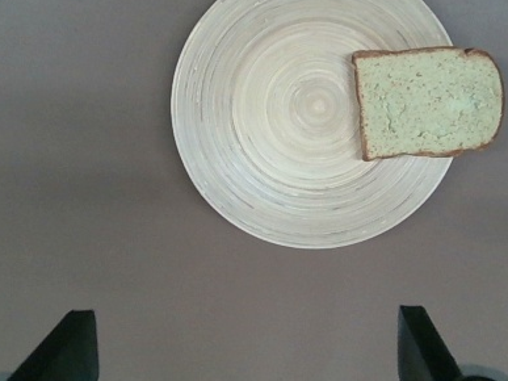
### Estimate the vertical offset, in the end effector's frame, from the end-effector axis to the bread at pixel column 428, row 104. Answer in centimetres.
5.2 centimetres up.

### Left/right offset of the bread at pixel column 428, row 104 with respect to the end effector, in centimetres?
15.6 centimetres to the right.

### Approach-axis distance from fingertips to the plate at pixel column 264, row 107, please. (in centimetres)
39.3 centimetres.

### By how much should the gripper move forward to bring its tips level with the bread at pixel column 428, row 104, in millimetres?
351 millimetres.

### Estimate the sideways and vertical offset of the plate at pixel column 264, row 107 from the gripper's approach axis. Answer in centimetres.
1.0 centimetres to the left, 4.8 centimetres up.

